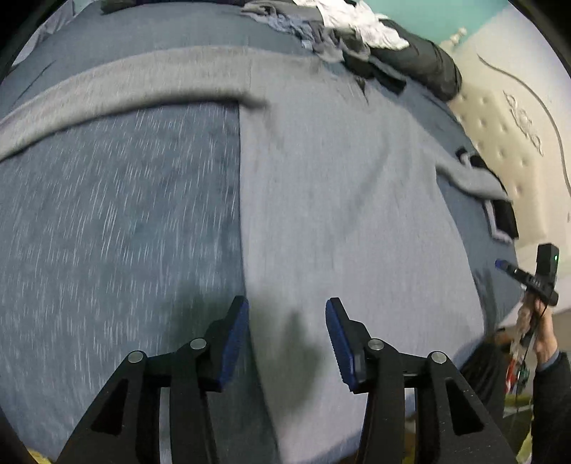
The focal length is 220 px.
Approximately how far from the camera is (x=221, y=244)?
195mm

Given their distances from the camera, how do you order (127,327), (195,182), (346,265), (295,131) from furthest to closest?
1. (295,131)
2. (346,265)
3. (195,182)
4. (127,327)

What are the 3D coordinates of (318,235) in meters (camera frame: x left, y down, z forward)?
(-0.035, -0.009, 0.233)

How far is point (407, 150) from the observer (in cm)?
38.3

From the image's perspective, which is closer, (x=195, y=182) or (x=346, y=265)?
(x=195, y=182)

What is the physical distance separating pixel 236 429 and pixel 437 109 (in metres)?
1.28

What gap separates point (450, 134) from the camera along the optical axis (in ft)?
2.19

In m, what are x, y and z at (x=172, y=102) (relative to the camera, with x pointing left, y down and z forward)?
(0.139, -0.174, 0.204)

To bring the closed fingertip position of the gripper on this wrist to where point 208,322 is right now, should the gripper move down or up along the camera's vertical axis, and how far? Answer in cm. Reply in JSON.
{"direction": "down", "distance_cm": 3.1}

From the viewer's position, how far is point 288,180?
24.0 centimetres

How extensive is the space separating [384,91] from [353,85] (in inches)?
7.49

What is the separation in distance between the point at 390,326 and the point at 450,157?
64.3cm

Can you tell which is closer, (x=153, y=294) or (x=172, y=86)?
(x=153, y=294)

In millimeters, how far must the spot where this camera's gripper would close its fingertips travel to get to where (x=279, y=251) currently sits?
84

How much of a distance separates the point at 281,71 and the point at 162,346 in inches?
16.80

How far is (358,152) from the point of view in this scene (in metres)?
0.30

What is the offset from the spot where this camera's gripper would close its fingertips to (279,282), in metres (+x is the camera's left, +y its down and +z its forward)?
(0.005, 0.000, 0.068)

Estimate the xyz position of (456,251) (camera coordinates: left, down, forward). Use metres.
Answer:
(-0.360, 0.015, 0.361)

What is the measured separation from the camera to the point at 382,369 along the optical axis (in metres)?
0.06

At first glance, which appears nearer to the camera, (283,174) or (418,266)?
(283,174)

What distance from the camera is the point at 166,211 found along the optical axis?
0.596 feet

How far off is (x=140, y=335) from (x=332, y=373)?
0.18 m

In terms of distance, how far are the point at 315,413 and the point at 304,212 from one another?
20.7 cm

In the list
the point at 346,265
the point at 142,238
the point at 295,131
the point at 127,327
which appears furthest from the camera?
the point at 295,131

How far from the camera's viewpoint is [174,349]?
0.478 ft

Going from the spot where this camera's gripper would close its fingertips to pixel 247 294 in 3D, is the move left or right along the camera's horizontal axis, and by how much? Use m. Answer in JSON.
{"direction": "left", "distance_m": 0.032}

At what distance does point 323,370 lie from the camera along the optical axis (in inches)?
7.13
